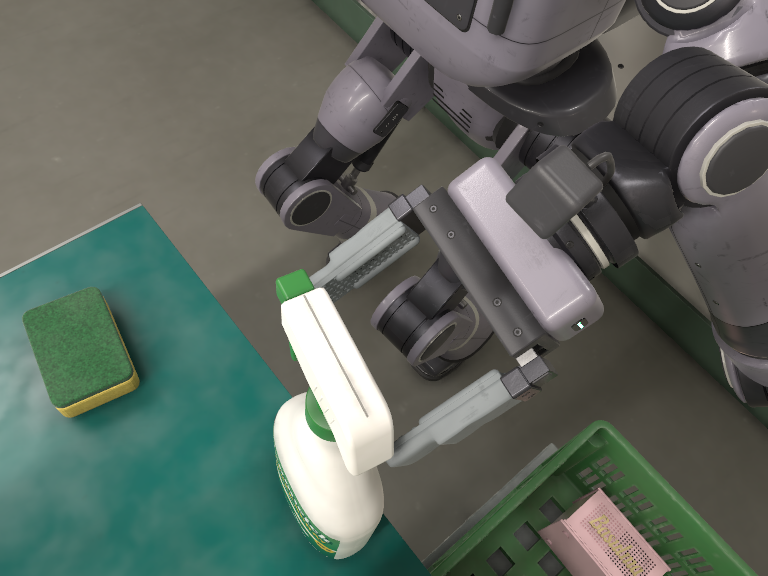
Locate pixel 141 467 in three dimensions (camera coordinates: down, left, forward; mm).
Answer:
(145, 196, 522)

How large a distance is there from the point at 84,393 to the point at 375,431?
32.3cm

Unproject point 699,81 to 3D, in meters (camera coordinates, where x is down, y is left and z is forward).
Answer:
(-0.092, -0.141, 0.289)

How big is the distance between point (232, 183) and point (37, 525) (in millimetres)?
1191

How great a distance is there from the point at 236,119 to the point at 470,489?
1.09 m

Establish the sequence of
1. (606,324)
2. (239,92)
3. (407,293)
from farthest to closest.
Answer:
(239,92), (606,324), (407,293)

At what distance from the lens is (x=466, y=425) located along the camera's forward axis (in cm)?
31.8

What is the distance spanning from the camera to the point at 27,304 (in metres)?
0.58

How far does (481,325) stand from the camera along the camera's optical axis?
1.24 meters

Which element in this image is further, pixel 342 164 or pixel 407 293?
pixel 342 164

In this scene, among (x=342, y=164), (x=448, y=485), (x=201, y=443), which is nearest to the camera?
(x=201, y=443)

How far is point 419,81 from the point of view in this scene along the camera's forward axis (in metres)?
1.01

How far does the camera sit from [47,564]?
0.48 metres

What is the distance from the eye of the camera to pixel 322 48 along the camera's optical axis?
1.87m

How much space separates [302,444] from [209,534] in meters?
0.18

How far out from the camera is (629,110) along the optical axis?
31.4cm

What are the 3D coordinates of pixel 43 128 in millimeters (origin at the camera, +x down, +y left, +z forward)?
(-398, 850, 1611)

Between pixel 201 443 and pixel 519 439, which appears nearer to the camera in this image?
pixel 201 443

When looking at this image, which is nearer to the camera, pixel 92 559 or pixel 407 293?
pixel 92 559

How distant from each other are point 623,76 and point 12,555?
1.24m

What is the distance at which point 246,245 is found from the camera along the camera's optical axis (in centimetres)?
151.1

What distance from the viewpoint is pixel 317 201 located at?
43.67 inches

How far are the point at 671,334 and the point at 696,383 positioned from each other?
0.12 metres
